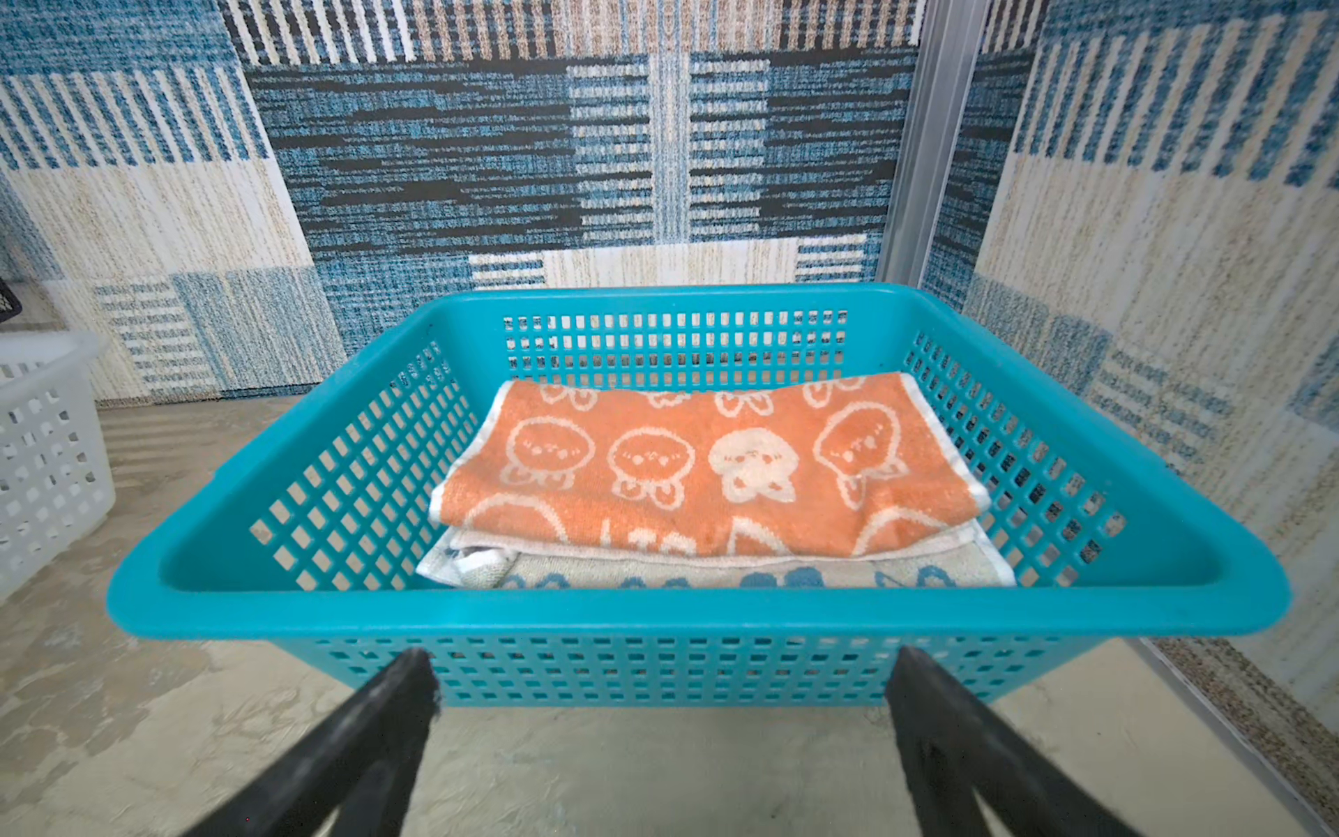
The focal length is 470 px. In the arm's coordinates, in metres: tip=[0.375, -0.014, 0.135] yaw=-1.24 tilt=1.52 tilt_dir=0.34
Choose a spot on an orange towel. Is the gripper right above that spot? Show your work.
Orange towel: at (696, 464)
Spot straight below the gripper: below the picture
Gap right in the picture ≈ 0.020 m
Gap up in the picture ≈ 0.166 m
Picture right, in the arm's axes = (cos(yaw), sin(yaw)) = (cos(-1.24), sin(-1.24)) = (0.325, -0.946)
Picture up, in the arm's axes = (-sin(yaw), cos(yaw)) = (0.946, 0.325)
Move = gap right · picture right + gap up · picture up = 0.020 · (0.325, -0.946) + 0.166 · (0.946, 0.325) = (0.164, 0.035) m
Goal = tip + move = (0.375, -0.014) + (0.164, 0.035) = (0.539, 0.021) m
Distance to move = √(0.164² + 0.035²) = 0.168 m
Lined up (within 0.02 m)? 0.168 ≥ 0.02, so no
